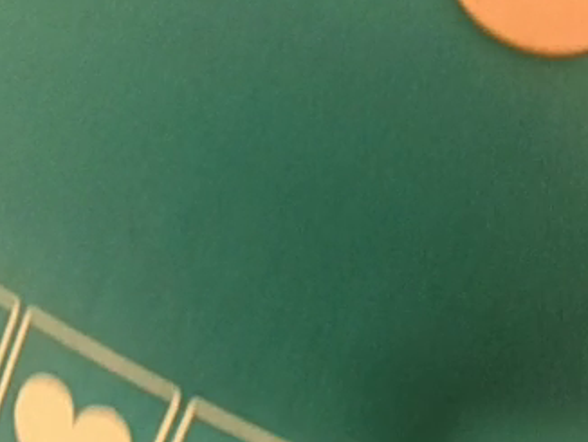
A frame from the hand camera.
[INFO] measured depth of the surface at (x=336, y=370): 0.129m
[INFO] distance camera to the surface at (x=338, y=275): 0.130m
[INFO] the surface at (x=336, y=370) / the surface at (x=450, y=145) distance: 0.055m
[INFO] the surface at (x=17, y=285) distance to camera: 0.136m
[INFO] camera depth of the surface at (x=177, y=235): 0.134m
